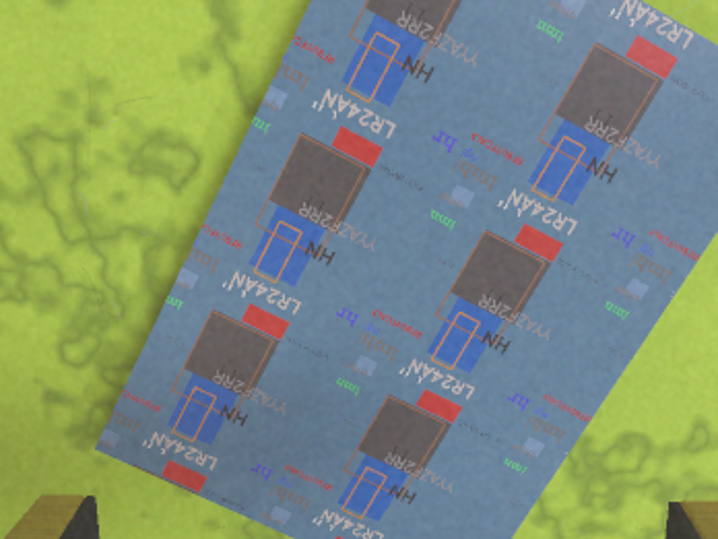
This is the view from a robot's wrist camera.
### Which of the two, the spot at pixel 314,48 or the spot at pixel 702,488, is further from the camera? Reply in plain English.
Probably the spot at pixel 702,488.

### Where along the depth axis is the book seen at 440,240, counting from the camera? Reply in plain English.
Roughly 228 millimetres from the viewpoint.

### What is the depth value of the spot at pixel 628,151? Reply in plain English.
I'd estimate 220 millimetres.

